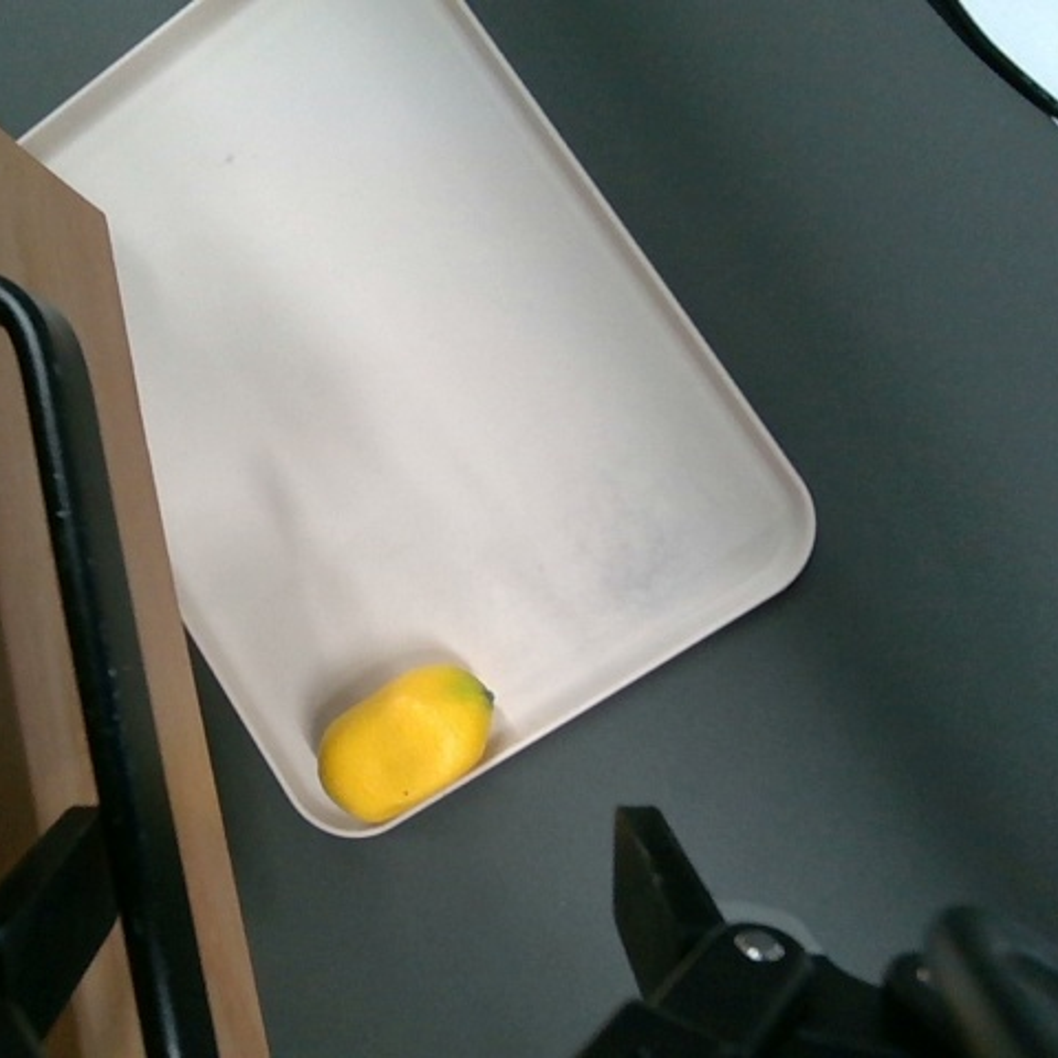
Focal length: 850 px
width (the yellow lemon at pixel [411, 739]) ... 48 mm.
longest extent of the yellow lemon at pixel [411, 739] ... 82 mm.
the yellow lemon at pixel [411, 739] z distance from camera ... 354 mm.
